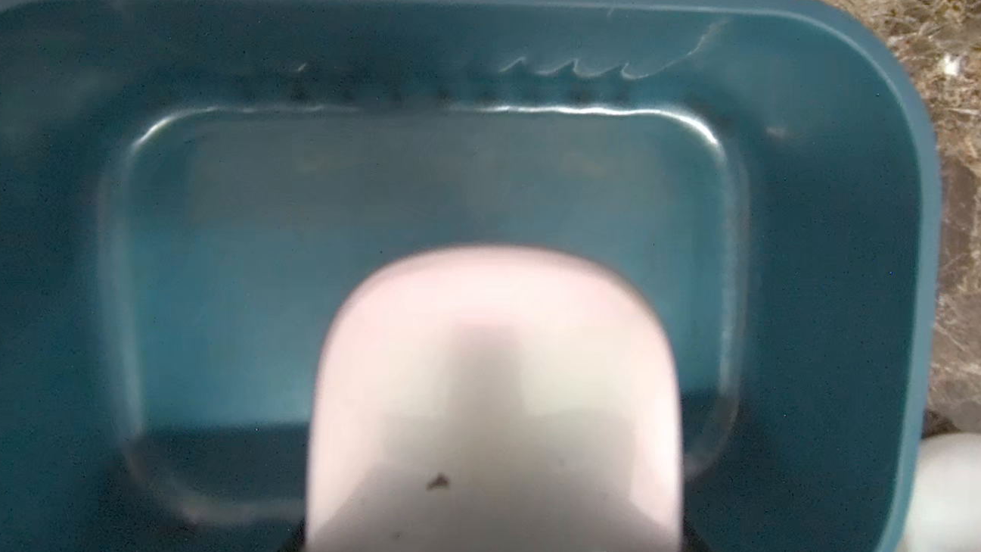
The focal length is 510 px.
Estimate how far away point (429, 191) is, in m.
0.172
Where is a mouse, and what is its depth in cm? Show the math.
Pixel: (492, 406)
Edge pixels: (308, 474), (681, 474)
Size in pixels = 681 - 308 = 373 px
Actual size ≈ 5.3 cm
Depth = focal length * actual size / size in pixels = 510 * 5.3 / 373 = 7.2 cm
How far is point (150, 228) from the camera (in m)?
0.162
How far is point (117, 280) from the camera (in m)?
0.161
